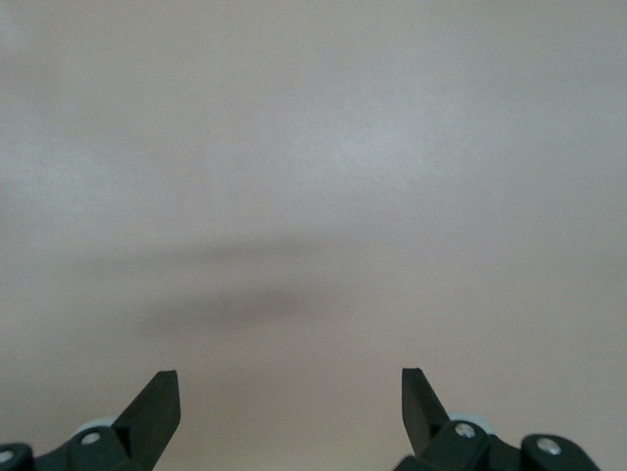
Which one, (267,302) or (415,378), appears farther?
(267,302)

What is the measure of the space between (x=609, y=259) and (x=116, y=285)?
811mm

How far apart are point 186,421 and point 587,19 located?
2.981 feet

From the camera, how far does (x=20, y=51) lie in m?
0.57

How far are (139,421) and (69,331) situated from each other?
63.9 centimetres

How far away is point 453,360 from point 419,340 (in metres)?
0.07

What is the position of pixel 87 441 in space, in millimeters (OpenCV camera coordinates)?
(-62, 56, 103)

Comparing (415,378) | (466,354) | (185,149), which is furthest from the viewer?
(466,354)

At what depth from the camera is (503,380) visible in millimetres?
642

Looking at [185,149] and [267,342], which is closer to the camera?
[185,149]

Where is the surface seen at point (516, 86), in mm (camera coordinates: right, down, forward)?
(308, -230, 577)

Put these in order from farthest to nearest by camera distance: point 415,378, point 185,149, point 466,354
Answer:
1. point 466,354
2. point 185,149
3. point 415,378

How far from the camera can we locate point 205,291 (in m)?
0.62

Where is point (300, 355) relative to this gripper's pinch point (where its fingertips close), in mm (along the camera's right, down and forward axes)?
(-16, 140, 475)

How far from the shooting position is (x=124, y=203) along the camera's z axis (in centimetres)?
60.6

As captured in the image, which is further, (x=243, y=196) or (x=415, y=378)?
(x=243, y=196)

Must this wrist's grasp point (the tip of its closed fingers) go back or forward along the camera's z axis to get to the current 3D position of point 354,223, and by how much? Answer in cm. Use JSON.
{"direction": "forward", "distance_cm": 44.5}

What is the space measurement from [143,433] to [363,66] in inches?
22.59

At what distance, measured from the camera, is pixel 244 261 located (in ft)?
2.03

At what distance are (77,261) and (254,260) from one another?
29.1 centimetres

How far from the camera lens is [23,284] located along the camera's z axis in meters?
0.62

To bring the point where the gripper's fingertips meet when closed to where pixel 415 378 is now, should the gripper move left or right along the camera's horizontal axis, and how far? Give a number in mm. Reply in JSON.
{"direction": "right", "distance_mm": 47}

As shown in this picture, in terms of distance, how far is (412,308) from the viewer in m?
0.63

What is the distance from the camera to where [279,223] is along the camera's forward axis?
0.61 m

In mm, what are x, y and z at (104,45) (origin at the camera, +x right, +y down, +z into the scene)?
(-323, -292, 574)

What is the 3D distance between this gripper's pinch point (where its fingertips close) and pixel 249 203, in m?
0.47

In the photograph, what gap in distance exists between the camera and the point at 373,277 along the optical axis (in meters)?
0.62
